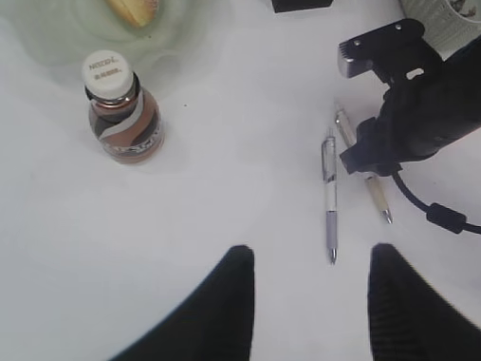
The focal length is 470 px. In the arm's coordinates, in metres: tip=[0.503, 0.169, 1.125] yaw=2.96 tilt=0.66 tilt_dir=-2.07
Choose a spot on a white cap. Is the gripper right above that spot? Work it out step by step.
White cap: pixel (108, 78)
Spot straight below the gripper: (219, 277)
Gap right in the image ≈ -0.093 m
Gap up in the image ≈ 0.131 m
Image right, in the arm's axes = (cos(yaw), sin(yaw)) = (cos(2.96), sin(2.96)) = (-0.984, 0.181)
Image up, in the arm's axes = (-sin(yaw), cos(yaw)) = (-0.181, -0.984)
Move = gap right × image right + gap up × image up = -0.093 × (-0.984, 0.181) + 0.131 × (-0.181, -0.984) = (0.068, -0.146) m
New position = tip + move = (0.503, 0.169) + (0.068, -0.146) = (0.571, 0.023) m
Length of the move = √(0.068² + (-0.146)²) = 0.161 m
Lined up (within 0.02 m)? 0.161 ≥ 0.02, so no
